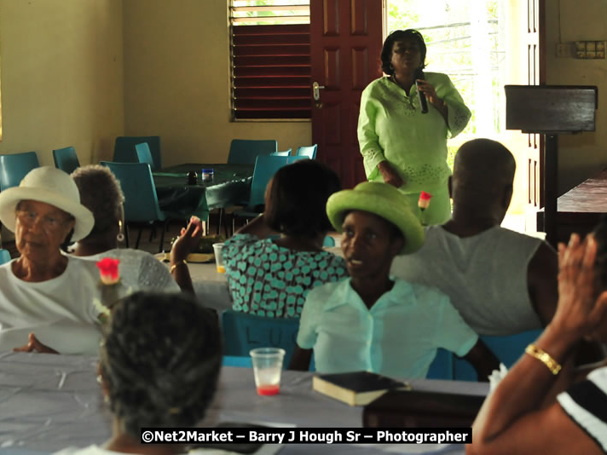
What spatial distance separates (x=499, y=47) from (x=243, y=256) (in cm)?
922

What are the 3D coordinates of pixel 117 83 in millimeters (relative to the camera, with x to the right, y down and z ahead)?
(-2036, -1570, 10396)

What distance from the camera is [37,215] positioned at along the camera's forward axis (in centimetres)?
296

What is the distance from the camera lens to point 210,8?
1016 centimetres

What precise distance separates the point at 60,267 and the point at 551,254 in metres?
1.47

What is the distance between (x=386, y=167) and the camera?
5001 millimetres

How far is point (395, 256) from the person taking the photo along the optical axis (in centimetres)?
267

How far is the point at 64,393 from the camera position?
7.20 ft

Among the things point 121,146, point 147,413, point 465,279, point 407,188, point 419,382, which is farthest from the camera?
point 121,146

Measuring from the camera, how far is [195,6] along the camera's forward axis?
33.5ft

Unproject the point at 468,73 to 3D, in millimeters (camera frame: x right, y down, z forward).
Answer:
(2057, -1918, 11831)

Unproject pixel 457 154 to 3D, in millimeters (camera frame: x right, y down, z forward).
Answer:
(467, -221, 2878)

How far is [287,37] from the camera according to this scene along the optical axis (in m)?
10.1

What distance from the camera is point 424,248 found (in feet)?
9.21

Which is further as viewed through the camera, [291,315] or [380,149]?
[380,149]

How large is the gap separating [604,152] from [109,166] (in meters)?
4.81

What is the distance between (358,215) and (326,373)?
0.54 m

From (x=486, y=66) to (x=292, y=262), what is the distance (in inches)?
362

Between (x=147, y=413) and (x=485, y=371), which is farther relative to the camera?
(x=485, y=371)

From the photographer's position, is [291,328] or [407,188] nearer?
[291,328]

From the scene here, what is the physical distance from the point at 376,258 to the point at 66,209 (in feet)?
3.32

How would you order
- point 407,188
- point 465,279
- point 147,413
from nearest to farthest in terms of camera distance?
point 147,413
point 465,279
point 407,188

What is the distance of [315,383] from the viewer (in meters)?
2.16
